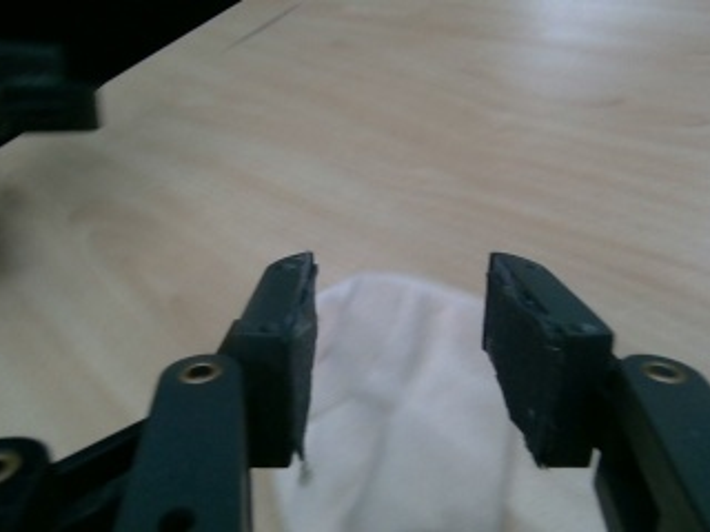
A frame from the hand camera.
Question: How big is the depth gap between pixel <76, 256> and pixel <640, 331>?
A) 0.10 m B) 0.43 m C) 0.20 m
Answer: A

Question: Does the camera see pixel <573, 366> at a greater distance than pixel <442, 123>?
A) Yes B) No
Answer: B

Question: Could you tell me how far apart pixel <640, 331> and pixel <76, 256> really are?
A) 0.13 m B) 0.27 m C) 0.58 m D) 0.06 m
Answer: B

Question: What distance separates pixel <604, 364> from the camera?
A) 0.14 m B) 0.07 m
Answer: B

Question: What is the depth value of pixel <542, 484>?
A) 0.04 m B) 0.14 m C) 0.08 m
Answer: B

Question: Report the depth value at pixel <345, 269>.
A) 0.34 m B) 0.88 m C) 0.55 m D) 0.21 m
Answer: D

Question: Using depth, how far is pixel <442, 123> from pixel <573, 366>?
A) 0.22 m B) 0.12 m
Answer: A

